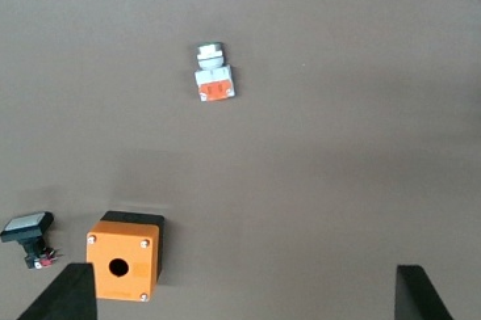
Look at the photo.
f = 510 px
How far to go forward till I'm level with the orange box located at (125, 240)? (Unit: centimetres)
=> approximately 37.7 centimetres
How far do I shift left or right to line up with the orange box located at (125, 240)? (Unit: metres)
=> 0.155 metres left
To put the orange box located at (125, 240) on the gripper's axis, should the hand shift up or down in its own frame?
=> down
